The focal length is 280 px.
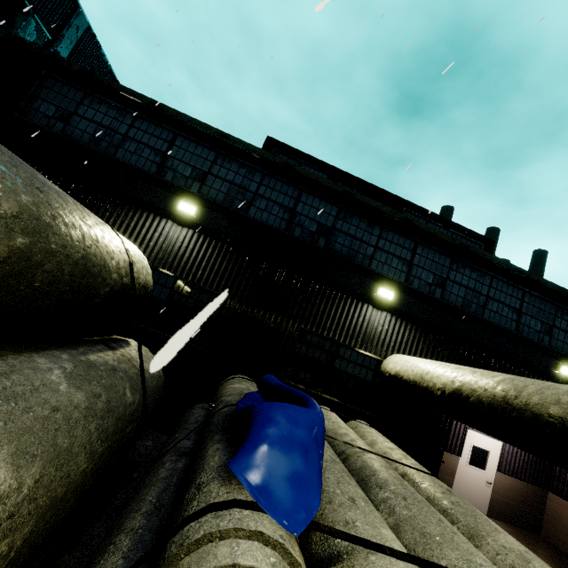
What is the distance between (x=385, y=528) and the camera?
2.45 m

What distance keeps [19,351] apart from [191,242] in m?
5.05

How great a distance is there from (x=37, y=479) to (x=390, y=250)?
28.1ft

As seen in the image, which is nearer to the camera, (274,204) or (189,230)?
(189,230)

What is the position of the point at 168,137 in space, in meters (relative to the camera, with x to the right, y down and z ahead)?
(-3.28, -4.16, 8.04)

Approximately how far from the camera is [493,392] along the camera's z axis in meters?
4.46

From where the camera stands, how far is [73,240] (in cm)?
303

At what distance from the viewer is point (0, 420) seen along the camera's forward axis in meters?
1.96

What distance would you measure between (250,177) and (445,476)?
463 inches

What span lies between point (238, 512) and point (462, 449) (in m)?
11.2

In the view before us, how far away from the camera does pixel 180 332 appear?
2.07 feet

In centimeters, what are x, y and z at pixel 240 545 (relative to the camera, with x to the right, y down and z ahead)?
(-27, 158, 172)

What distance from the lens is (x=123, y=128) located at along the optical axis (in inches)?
311

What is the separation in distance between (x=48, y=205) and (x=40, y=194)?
11 cm

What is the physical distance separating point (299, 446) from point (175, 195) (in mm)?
7099

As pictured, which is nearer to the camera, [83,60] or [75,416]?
[75,416]

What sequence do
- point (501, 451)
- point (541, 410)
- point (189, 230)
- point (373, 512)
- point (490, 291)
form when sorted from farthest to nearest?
point (501, 451)
point (490, 291)
point (189, 230)
point (541, 410)
point (373, 512)

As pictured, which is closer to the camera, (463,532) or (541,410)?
(463,532)

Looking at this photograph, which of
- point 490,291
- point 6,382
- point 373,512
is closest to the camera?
point 6,382

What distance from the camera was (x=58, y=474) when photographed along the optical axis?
2295mm

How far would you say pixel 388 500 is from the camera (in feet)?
11.2

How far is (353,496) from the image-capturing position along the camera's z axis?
9.15 feet

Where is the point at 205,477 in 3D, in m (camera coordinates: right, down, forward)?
(-0.67, 1.66, 2.44)
